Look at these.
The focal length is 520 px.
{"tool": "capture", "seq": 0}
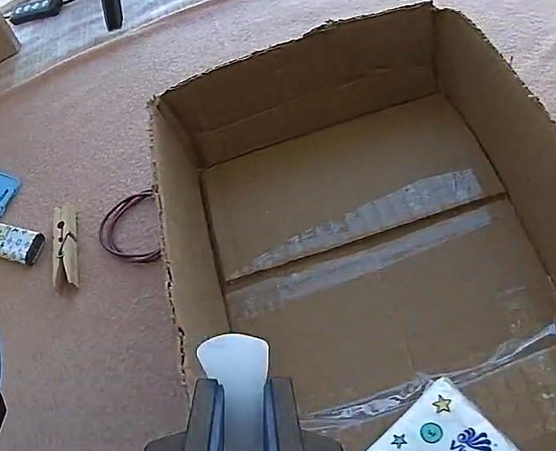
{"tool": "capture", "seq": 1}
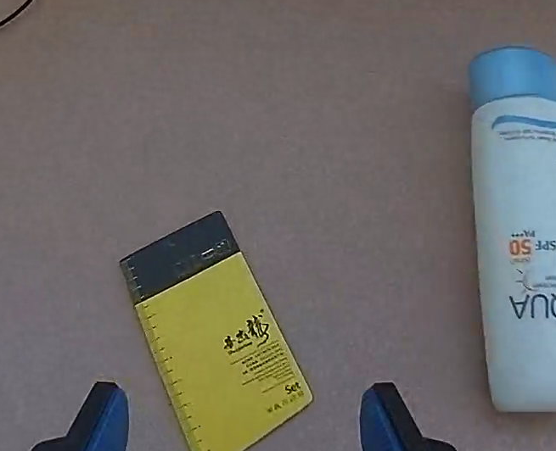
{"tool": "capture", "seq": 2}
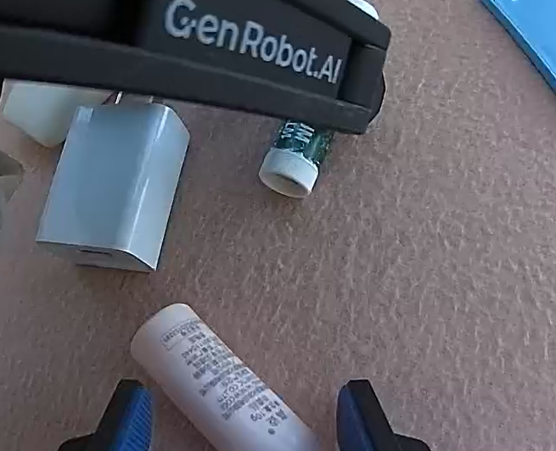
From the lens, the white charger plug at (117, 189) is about 140 millimeters away.
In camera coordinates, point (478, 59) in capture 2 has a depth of 159 millimeters.
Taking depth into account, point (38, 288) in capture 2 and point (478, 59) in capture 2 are 164 millimeters apart.
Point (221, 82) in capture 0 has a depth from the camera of 264 millimeters.
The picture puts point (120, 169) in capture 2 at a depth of 142 millimeters.
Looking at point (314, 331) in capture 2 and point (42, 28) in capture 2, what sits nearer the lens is point (42, 28) in capture 2.
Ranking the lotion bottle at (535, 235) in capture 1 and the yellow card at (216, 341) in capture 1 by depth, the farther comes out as the yellow card.
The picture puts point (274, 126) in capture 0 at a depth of 291 millimeters.
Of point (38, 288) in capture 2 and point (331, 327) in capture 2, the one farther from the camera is point (38, 288) in capture 2.
